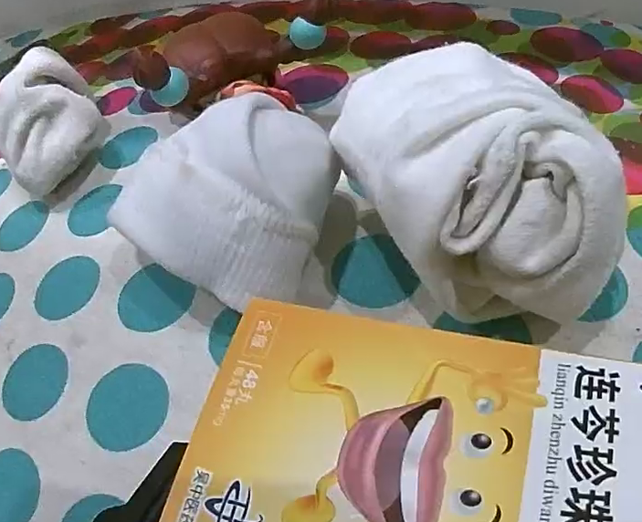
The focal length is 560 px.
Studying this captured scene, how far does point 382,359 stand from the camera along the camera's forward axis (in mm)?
98

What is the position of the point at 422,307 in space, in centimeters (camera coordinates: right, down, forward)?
(2.5, 1.2, 13.8)

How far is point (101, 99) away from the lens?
9.23 inches

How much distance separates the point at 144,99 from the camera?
226mm

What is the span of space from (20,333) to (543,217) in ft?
0.491

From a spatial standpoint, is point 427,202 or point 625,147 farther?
point 625,147

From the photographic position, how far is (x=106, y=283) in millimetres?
162

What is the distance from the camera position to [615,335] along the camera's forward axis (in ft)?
0.405

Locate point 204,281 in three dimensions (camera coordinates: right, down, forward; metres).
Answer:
(-0.026, 0.004, 0.124)

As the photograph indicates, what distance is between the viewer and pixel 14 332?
15.6 centimetres

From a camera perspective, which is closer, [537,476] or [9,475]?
[537,476]

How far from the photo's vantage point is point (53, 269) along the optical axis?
0.170 meters

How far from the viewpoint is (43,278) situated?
169mm

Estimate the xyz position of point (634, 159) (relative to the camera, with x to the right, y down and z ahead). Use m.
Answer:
(0.101, -0.035, 0.161)

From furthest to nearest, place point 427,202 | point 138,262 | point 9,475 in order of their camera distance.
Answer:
1. point 138,262
2. point 9,475
3. point 427,202

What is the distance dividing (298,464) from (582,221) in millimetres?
68

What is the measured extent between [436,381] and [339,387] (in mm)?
17

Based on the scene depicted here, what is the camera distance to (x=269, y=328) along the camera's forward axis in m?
0.107

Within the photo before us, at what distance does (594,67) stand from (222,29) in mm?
145

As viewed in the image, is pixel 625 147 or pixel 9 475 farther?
pixel 625 147

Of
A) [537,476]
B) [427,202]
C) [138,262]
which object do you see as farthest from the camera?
[138,262]

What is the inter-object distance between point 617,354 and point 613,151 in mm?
52

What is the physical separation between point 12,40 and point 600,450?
0.391 m
